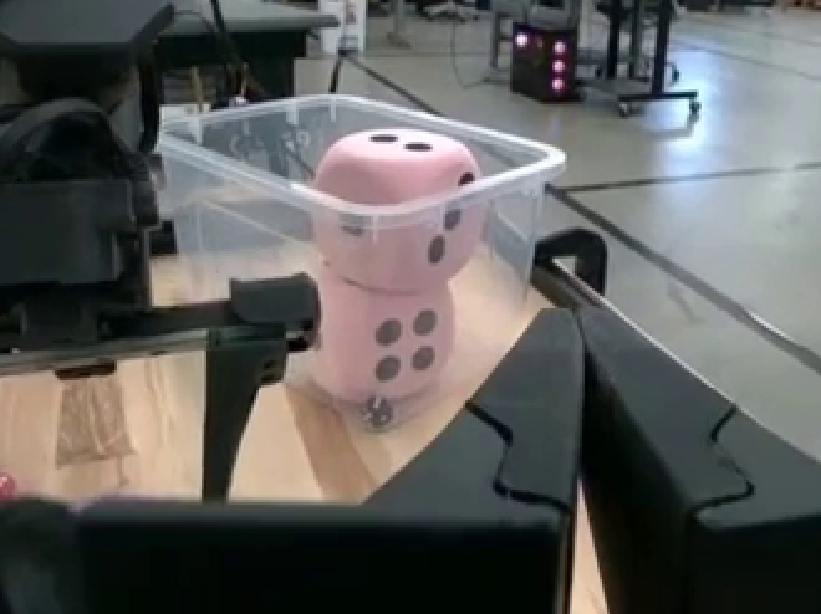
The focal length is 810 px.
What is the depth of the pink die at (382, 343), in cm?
49.7
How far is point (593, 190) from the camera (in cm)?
357.1
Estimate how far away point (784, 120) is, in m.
5.03
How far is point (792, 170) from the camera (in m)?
4.02
